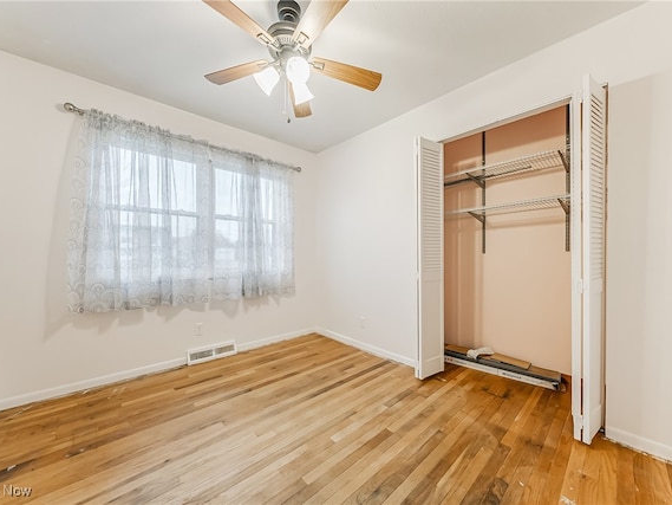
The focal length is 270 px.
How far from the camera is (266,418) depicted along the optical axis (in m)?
1.98

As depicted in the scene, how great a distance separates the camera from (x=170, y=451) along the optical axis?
5.44 feet

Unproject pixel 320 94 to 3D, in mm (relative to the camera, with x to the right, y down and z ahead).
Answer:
(-139, -1470, 2552)

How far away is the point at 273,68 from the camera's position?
5.92 ft

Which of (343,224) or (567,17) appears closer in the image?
(567,17)

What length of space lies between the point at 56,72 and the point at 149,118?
653mm

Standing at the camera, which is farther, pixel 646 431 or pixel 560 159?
pixel 560 159

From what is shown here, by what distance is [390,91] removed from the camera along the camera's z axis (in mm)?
2526

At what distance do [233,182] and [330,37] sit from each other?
1907 mm

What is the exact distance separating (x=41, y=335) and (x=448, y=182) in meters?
4.05

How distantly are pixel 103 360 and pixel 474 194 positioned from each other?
3987 millimetres

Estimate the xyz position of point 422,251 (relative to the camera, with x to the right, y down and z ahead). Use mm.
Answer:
(797, -10, 2499)

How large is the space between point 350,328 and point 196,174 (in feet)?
8.35

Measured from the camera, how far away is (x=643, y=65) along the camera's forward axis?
1.58 metres

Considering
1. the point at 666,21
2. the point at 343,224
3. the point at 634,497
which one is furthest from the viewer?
the point at 343,224

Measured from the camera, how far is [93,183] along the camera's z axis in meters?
2.40

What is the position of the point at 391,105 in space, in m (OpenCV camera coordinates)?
(0.57, -1.49, 2.78)

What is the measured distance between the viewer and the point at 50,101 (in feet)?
7.55

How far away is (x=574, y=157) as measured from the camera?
162 cm

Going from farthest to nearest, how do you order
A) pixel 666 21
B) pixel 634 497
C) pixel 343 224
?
pixel 343 224 > pixel 666 21 > pixel 634 497

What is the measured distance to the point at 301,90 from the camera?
183 cm

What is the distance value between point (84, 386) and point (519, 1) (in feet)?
13.9

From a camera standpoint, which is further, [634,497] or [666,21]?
[666,21]
